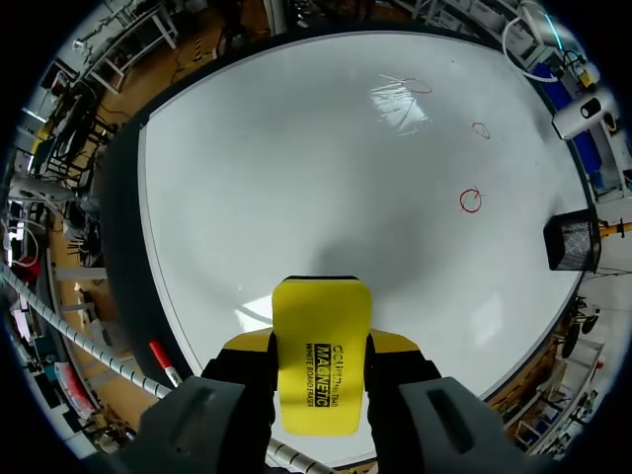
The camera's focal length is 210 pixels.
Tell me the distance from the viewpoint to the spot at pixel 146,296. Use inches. 7.2 inches
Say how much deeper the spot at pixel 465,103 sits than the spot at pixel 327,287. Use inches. 3.7 inches
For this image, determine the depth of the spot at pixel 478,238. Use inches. 6.9 inches
